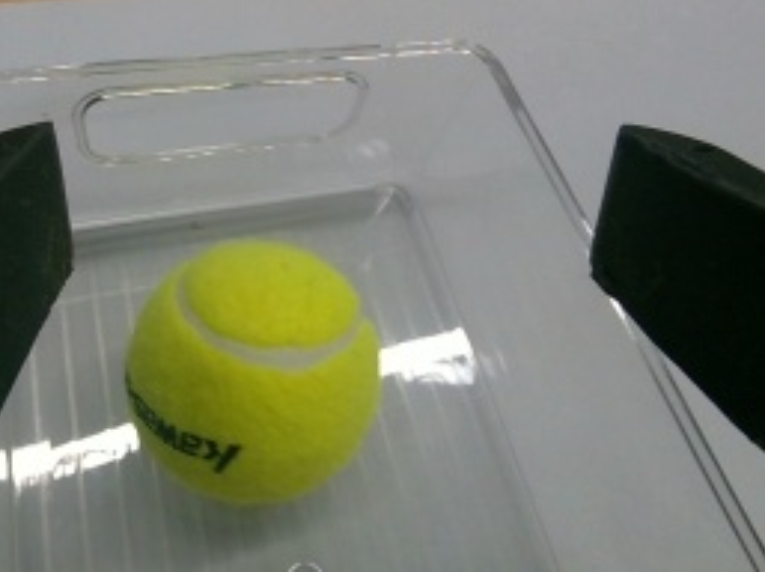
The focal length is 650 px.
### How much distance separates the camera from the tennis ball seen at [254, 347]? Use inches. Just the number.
6

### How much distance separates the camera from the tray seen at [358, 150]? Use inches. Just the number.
9

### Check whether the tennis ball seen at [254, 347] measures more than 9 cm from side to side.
Nope.

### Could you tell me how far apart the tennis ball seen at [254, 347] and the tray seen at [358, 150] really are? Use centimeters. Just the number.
11

